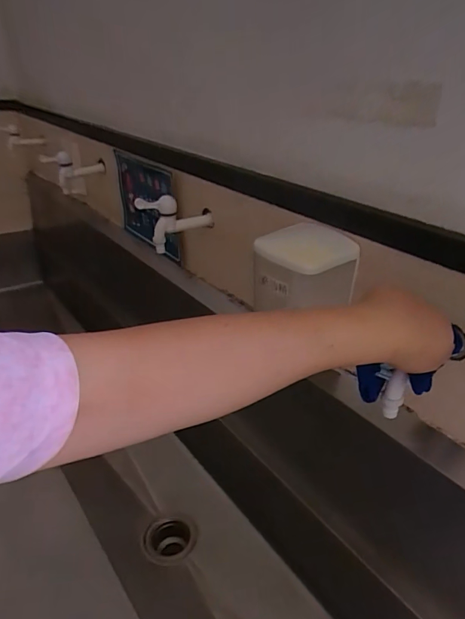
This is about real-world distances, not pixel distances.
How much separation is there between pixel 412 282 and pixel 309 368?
0.221 meters

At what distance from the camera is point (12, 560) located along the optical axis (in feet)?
1.905

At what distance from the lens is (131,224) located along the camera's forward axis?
1.059 metres

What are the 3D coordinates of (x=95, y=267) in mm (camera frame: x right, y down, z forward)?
(-512, -152, 1609)

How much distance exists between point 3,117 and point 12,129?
0.111 metres

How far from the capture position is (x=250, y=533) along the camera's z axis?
81.5 centimetres

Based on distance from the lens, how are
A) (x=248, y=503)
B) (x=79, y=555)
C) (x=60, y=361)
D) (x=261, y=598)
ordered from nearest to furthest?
(x=60, y=361), (x=79, y=555), (x=261, y=598), (x=248, y=503)

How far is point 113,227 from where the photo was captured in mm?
1153

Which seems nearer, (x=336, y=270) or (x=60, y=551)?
(x=336, y=270)

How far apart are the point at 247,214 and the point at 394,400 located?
41.6 centimetres

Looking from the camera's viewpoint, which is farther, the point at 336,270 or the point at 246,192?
the point at 246,192

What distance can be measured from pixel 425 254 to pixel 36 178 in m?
1.403

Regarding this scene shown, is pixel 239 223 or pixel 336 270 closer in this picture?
pixel 336 270

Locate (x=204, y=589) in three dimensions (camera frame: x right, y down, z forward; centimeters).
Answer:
(-5.4, 54.2, 76.9)

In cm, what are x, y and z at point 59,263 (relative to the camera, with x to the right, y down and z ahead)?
(-63.6, -16.7, 158.7)

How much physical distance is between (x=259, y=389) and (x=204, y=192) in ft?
1.782

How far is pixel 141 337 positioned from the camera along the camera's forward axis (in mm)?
301

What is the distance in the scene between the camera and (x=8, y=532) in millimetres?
607

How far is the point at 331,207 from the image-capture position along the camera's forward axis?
546 mm

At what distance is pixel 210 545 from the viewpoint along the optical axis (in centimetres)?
82.2

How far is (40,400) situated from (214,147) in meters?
0.619

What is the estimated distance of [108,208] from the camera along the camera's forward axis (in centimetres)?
118.9

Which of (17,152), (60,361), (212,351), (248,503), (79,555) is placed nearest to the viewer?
(60,361)
